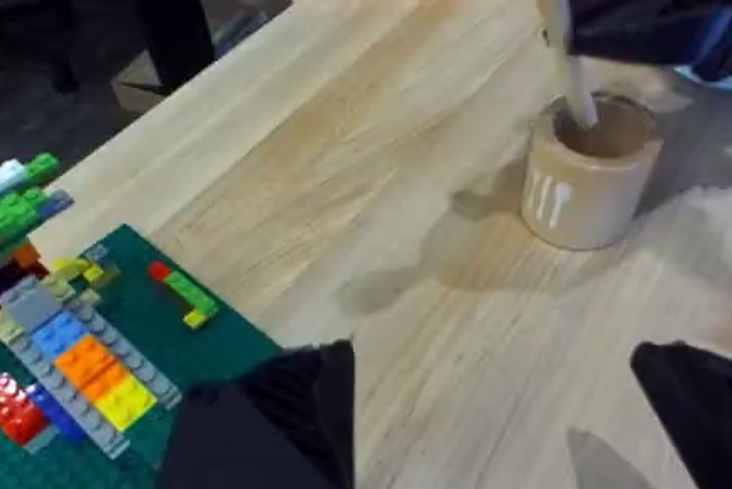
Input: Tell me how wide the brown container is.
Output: 5.5 cm
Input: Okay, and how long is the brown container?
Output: 7.9 cm
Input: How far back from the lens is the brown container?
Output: 28.3 cm
